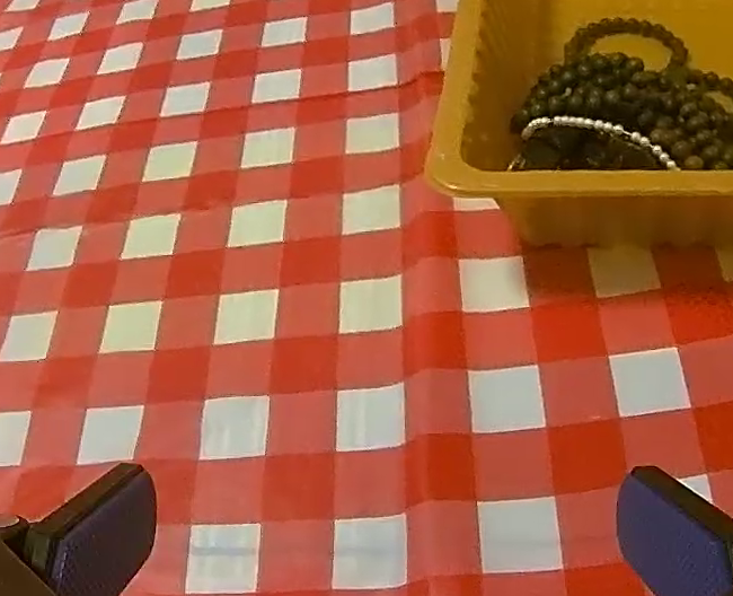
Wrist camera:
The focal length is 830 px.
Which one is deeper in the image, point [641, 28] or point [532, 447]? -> Point [641, 28]
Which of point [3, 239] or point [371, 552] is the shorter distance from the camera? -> Point [371, 552]
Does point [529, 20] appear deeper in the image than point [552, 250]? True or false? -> True
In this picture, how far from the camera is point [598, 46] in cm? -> 42.1 cm
